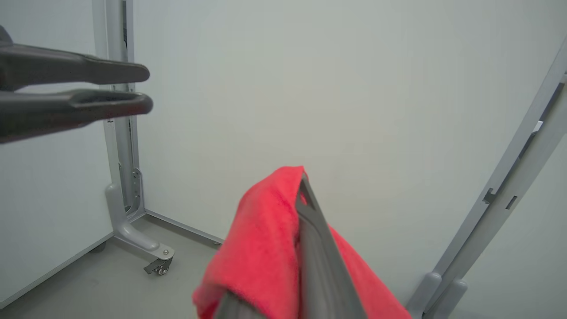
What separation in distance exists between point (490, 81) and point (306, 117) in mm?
378

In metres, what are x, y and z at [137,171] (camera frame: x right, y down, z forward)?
(-0.505, 0.045, 0.742)

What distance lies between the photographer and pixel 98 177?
0.58m

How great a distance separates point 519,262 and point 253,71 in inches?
31.71

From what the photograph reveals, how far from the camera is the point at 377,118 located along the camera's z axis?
49.3cm

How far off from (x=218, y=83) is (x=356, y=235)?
21.80 inches

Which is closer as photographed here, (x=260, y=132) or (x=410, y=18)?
(x=410, y=18)

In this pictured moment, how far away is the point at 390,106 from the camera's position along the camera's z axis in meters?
0.48

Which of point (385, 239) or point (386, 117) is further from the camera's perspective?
point (385, 239)

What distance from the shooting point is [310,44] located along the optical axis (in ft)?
1.56

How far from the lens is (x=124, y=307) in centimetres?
55.9

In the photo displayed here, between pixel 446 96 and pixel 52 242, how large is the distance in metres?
0.97

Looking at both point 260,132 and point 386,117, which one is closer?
point 386,117

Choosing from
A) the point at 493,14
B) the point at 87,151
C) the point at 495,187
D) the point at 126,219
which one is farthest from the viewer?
the point at 126,219

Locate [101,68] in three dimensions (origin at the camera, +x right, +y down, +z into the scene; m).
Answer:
(-0.116, -0.058, 0.134)

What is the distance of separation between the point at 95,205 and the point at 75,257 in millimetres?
148

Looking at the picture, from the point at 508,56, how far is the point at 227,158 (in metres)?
0.67

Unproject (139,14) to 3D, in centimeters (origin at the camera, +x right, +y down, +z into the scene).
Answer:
(-37.8, -38.1, 55.3)

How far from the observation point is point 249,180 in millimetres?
639

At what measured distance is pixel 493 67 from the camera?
1.316 feet

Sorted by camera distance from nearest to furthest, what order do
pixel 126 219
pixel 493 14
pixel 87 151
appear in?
1. pixel 493 14
2. pixel 87 151
3. pixel 126 219

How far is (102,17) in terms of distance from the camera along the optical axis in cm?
47.1

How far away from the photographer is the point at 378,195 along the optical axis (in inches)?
21.59
